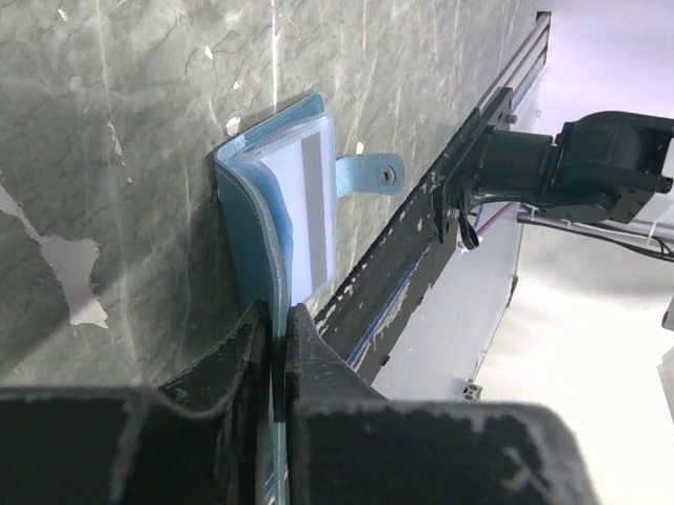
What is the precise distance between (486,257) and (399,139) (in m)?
0.379

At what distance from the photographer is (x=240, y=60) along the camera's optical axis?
173mm

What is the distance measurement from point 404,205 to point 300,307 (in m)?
0.236

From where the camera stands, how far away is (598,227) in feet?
2.404

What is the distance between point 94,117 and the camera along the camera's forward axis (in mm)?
129

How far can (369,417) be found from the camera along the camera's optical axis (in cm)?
3.4

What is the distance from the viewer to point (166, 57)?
0.476 ft

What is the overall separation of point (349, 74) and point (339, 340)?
0.168m

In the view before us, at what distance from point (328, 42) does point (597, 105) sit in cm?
58.3

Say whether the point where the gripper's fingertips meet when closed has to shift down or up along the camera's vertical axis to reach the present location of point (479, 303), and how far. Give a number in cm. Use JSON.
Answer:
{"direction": "down", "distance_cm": 5.8}

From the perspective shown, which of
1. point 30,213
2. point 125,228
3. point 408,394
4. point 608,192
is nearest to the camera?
point 30,213

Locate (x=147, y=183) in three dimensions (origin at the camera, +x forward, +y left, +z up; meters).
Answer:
(0.151, 0.065, 0.024)

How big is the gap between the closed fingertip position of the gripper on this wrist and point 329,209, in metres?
0.084

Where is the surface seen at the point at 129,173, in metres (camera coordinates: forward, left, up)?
(0.143, 0.068, 0.026)

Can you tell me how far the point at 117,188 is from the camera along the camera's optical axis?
141mm

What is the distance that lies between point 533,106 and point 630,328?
67.5cm

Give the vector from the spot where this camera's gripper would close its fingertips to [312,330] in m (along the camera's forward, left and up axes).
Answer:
(-0.034, -0.012, -0.001)

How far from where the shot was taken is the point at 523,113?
2.036 ft

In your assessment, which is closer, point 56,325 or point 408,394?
point 56,325

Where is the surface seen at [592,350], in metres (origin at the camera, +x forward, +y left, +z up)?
(1.160, -0.625, -0.242)

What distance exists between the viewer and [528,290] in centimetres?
115.6

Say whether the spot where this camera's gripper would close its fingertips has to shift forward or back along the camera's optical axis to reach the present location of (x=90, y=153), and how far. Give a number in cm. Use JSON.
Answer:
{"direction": "back", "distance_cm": 1.8}

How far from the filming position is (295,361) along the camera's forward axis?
0.307 ft

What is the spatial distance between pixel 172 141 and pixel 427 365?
0.435 metres

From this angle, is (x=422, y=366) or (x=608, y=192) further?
(x=422, y=366)

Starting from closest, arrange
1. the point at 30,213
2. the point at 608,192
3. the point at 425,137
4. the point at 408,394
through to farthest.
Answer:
1. the point at 30,213
2. the point at 425,137
3. the point at 608,192
4. the point at 408,394

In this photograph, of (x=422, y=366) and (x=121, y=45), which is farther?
(x=422, y=366)
